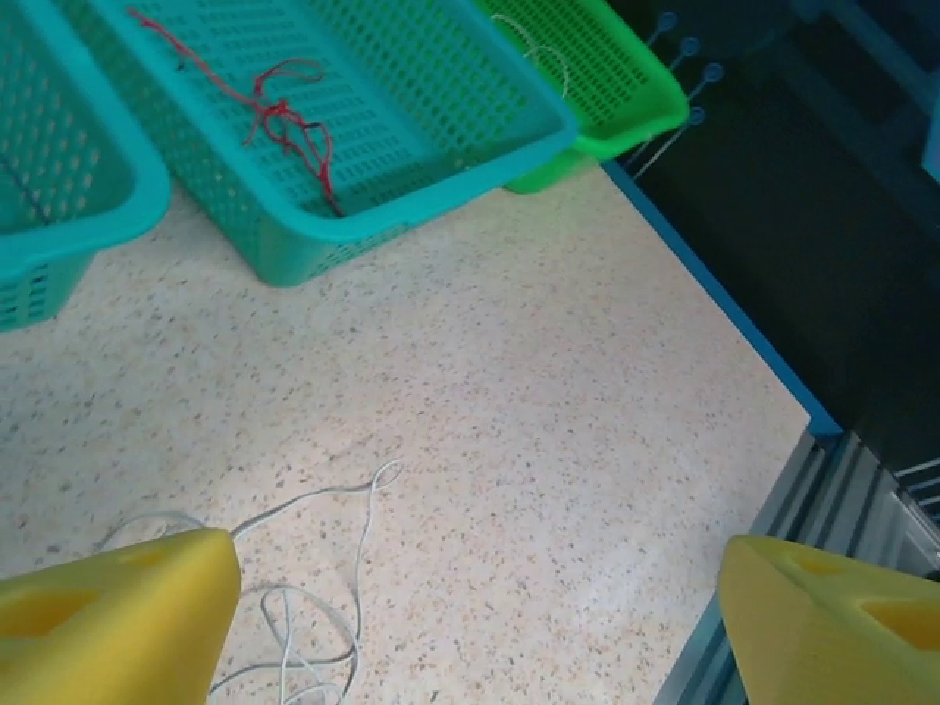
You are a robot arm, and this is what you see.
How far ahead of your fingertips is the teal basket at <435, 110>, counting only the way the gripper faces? That'd be 432 millimetres.
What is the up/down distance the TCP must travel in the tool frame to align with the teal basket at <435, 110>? You need 37 millimetres up.
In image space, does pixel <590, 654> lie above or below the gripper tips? Pixel <590, 654> appears below the gripper tips in the shot.
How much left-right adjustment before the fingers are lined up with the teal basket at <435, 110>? 37 millimetres left or so.
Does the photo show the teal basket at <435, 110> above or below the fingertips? In the photo, the teal basket at <435, 110> is above the fingertips.
